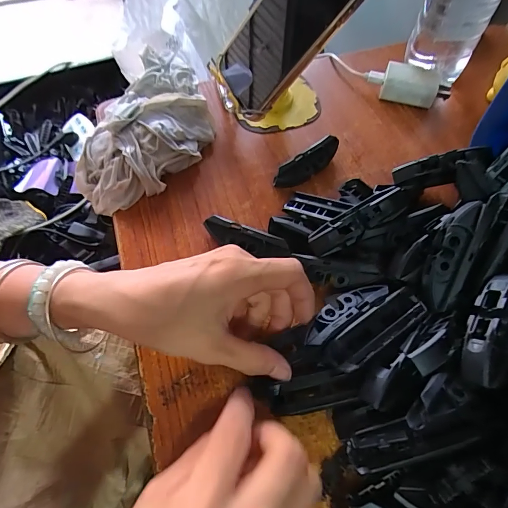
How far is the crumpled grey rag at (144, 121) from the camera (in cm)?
33.7
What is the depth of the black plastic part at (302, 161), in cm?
32.6
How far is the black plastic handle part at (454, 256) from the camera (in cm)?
23.0
